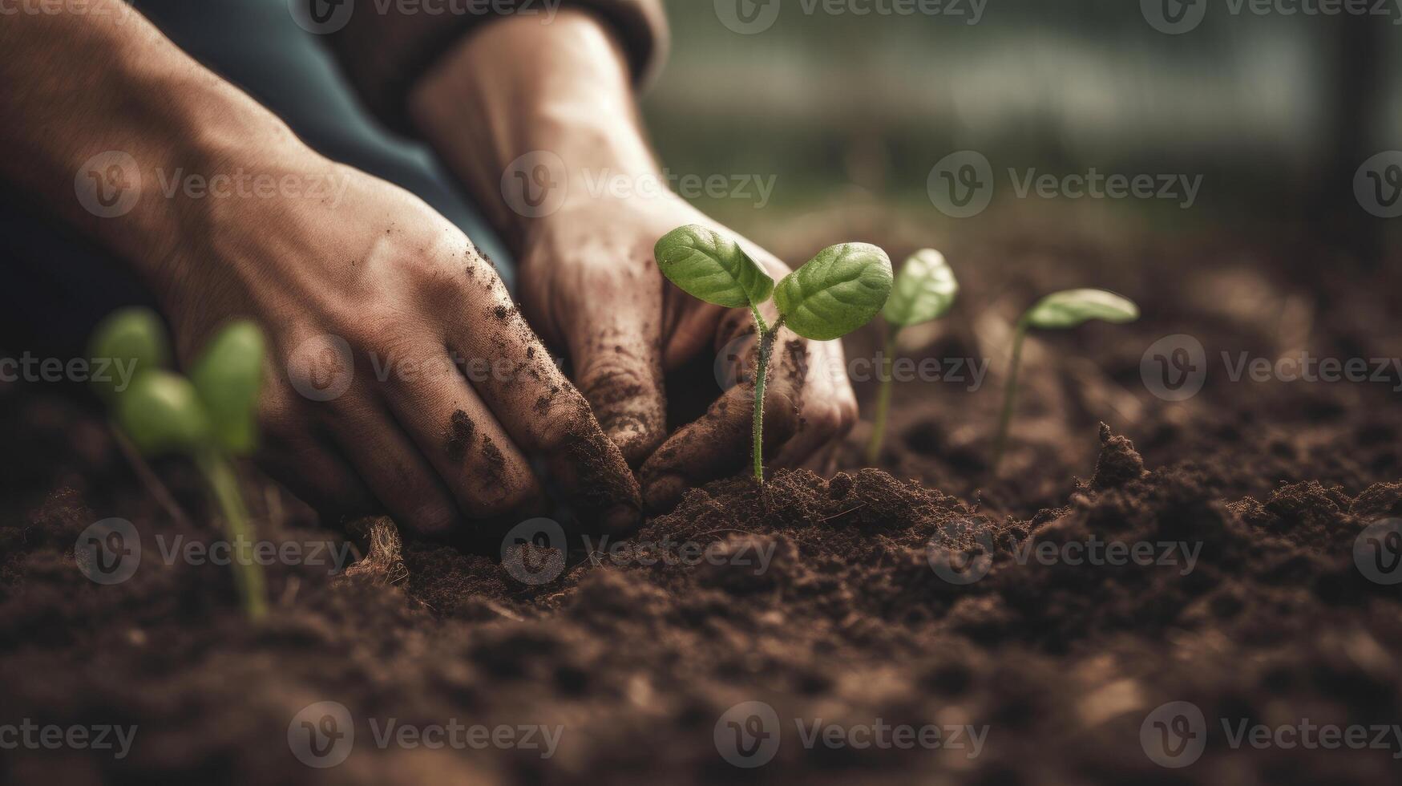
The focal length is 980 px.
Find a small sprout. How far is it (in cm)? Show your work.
Pixel: (192, 415)
Opposite edges: (145, 309), (265, 612)
Size in the image = sqrt((265 - 145)^2 + (612 - 309)^2) = 326 px
Actual size ≈ 7.0 cm
Distance from the camera = focal length * actual size / size in the image = 980 * 7.0 / 326 = 21.0 cm
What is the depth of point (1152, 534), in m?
0.278
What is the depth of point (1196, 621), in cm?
26.0
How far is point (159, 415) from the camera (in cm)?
19.8
